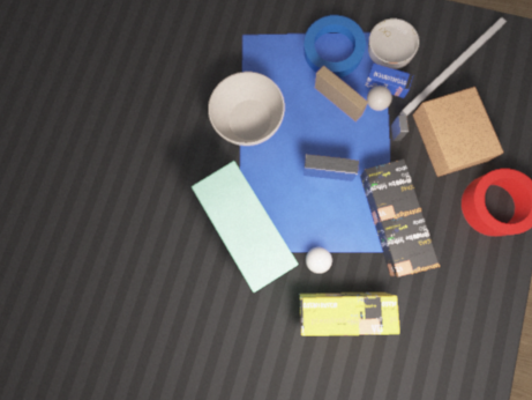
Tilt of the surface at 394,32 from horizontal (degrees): 1 degree
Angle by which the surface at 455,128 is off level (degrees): 0 degrees
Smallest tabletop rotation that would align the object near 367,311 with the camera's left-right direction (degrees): 1 degree
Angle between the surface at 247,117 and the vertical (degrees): 90 degrees
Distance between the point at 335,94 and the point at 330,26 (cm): 14.5 cm
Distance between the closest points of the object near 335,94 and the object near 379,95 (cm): 1.4 cm
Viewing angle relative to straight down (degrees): 10 degrees
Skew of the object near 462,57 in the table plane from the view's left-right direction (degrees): 43 degrees
